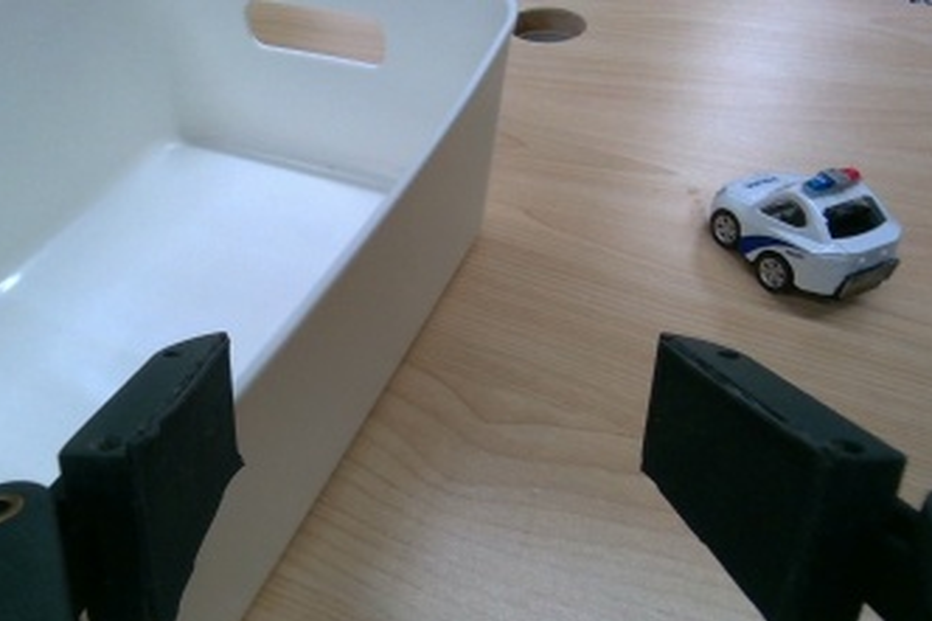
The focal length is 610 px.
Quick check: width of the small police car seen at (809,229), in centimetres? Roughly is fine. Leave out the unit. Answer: 4
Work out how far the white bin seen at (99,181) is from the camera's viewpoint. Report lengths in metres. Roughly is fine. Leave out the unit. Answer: 0.30
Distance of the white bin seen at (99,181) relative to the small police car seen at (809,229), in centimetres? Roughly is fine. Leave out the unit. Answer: 31
